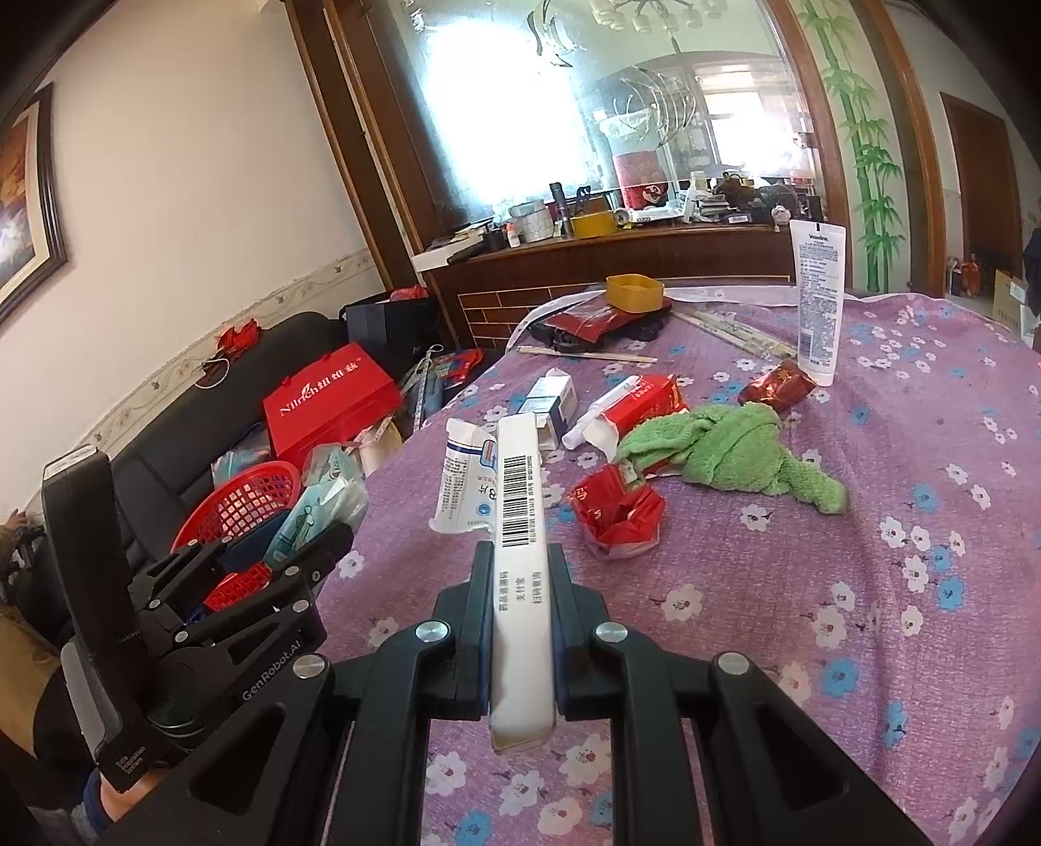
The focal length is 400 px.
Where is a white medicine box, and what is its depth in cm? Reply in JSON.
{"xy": [520, 552], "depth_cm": 10.5}
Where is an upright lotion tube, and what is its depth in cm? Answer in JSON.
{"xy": [816, 299], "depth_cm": 27.0}
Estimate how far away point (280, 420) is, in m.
0.93
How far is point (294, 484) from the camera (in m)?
0.38
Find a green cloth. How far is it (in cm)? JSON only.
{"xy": [728, 449], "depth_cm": 22.1}
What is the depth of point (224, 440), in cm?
99.1
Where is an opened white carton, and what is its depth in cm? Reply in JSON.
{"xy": [554, 401], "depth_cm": 35.0}
